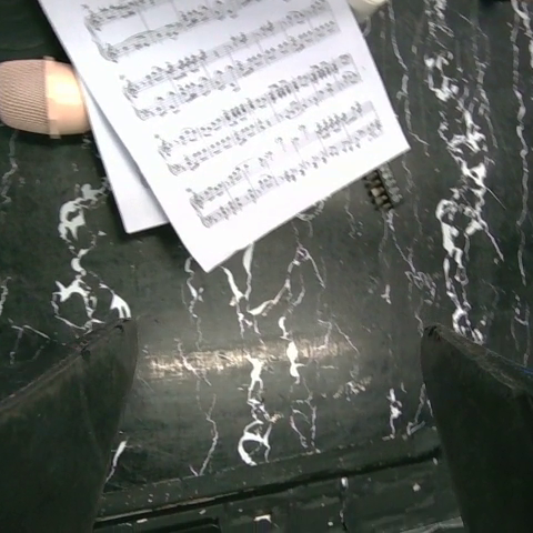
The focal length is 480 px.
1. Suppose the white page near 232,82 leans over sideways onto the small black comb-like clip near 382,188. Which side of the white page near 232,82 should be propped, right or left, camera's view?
right
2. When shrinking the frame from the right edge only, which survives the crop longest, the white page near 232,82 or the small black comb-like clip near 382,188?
the white page
